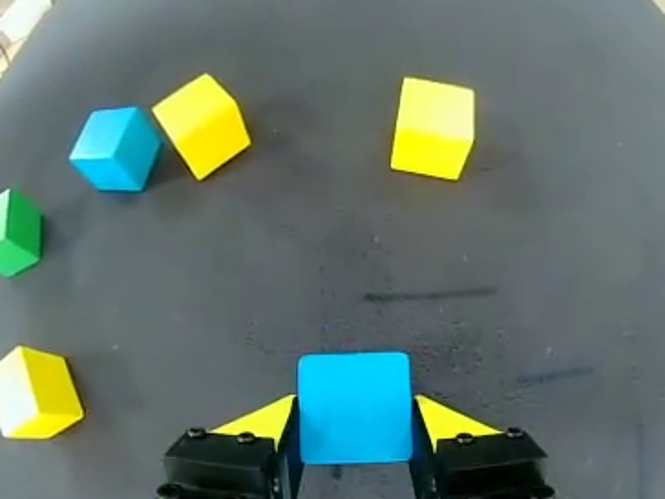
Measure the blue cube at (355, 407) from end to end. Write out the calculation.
Real size ≈ 3.0 cm
Edge pixels: (300, 409), (412, 406)
Size in pixels = √((412 - 300)² + (409 - 406)²) = 112 px
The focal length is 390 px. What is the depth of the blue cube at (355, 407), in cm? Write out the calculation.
Depth = focal length · real size / size in pixels = 390 · 3.0 / 112 = 10.4 cm
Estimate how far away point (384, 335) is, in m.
0.142
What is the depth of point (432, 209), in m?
0.161
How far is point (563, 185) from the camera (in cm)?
16.8
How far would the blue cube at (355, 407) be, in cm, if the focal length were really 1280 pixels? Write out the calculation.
Depth = focal length · real size / size in pixels = 1280 · 3.0 / 112 = 34.3 cm
